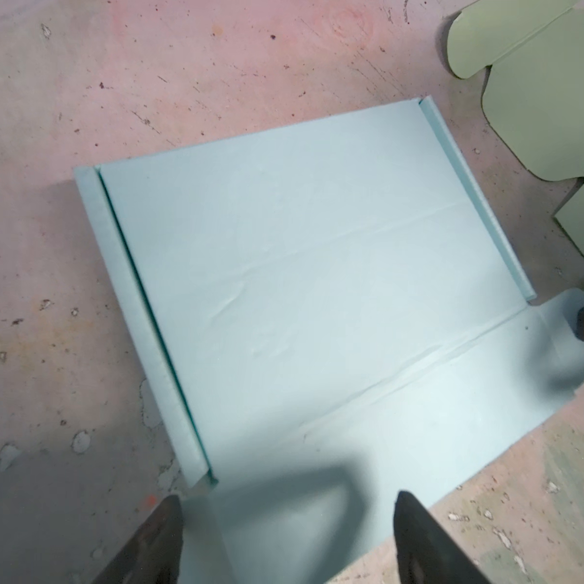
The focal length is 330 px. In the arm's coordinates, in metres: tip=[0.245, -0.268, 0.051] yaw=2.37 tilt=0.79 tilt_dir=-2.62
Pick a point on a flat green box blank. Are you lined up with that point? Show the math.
Flat green box blank: at (565, 87)
Spot straight below the gripper: (280, 506)
Offset right in the image ≈ 0.238 m
Offset up in the image ≈ 0.256 m
Image right, in the arm's axes = (cos(yaw), sin(yaw)) = (cos(2.37), sin(2.37)) = (-0.717, 0.697)
Image up, in the arm's axes = (-sin(yaw), cos(yaw)) = (-0.697, -0.717)
Move = offset right × image right + offset up × image up = 0.238 × (-0.717, 0.697) + 0.256 × (-0.697, -0.717) = (-0.349, -0.018) m
Goal = tip + move = (0.245, -0.268) + (-0.349, -0.018) = (-0.104, -0.286) m
Length of the move = √((-0.349)² + (-0.018)²) = 0.349 m
Lined up (within 0.02 m)? 0.349 ≥ 0.02, so no
